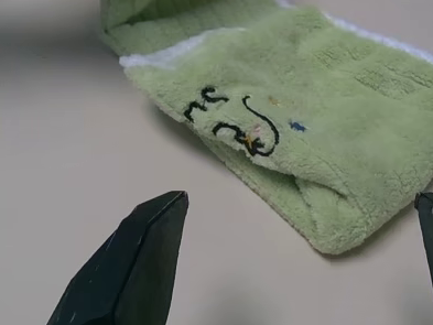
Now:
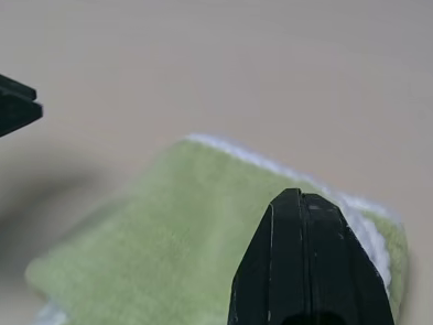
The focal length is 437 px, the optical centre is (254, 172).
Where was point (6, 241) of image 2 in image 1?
[95, 25]
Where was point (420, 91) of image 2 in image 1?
out of view
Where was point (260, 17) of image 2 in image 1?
out of view
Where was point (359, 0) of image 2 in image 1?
out of view
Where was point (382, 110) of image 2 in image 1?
out of view
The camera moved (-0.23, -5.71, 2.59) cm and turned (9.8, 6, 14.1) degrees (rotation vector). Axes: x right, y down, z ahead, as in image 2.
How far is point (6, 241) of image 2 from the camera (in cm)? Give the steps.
Same point in image 1: (95, 25)
Lens distortion: small
Without the rotation = (95, 25) rotated by (-9.8, -6, -14.1) degrees = (25, 147)
Parallax in y = 147 - 241 = -94 px
Pixels from centre = 147 - 172 = -25 px
Depth = (focal length · move down - pixels from centre · move ahead) / parallax = (437 · (-5.71) - (-25) · 2.59) / (-94) = (-2495.27 - (-64.75)) / (-94) = -2430.52 / (-94) = 25.9 cm
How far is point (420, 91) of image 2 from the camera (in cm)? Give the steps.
Same point in image 1: out of view, so can't triangulate
Depth by eye ≈ 39.0 cm
